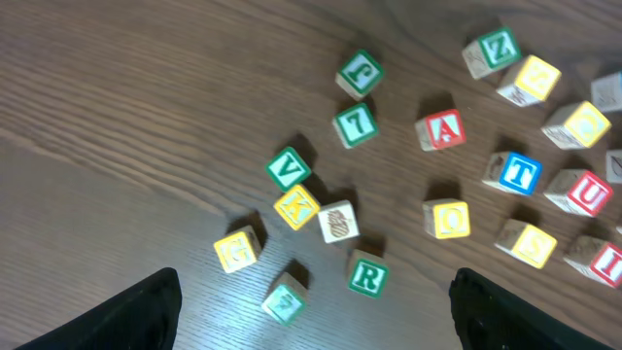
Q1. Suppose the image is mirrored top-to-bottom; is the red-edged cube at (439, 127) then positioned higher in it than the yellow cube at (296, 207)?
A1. no

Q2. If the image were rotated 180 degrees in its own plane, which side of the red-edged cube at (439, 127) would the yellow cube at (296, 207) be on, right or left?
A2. right

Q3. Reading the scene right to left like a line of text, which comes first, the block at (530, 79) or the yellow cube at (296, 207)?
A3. the block

